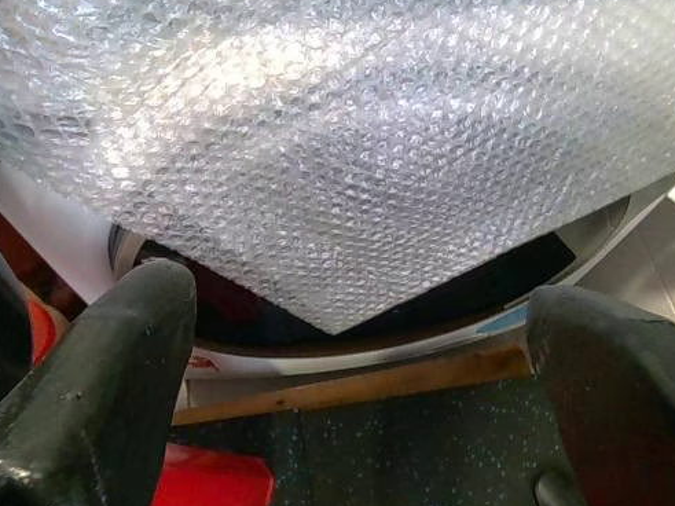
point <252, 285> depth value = 32.6 cm.
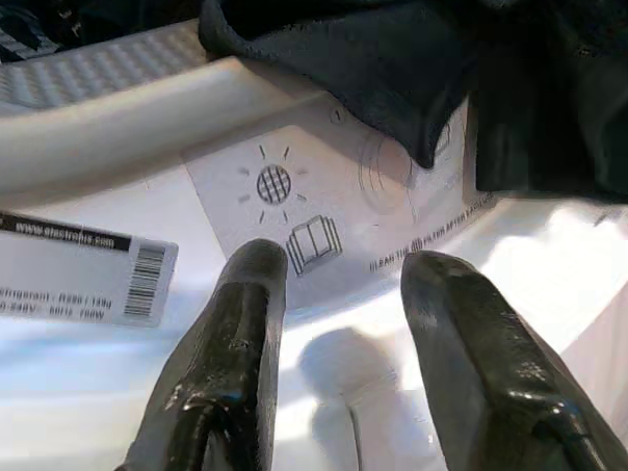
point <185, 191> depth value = 13.2 cm.
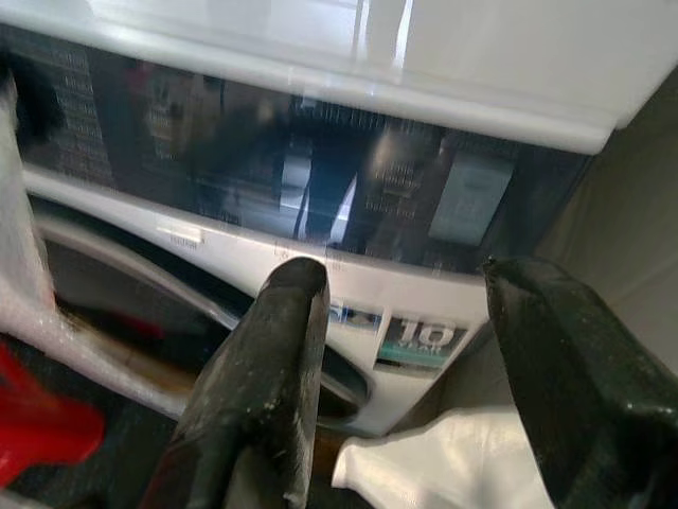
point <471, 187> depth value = 19.2 cm.
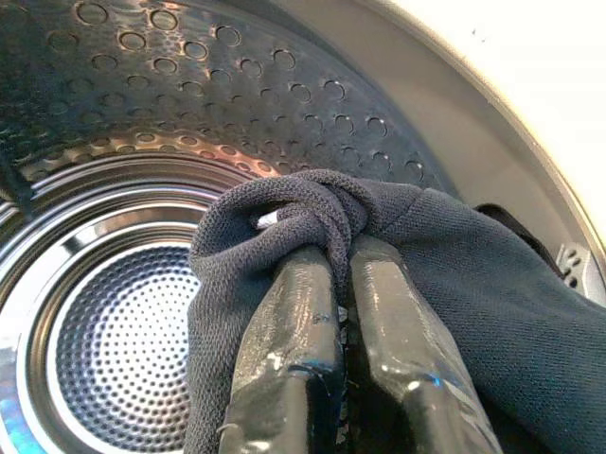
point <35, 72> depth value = 35.7 cm.
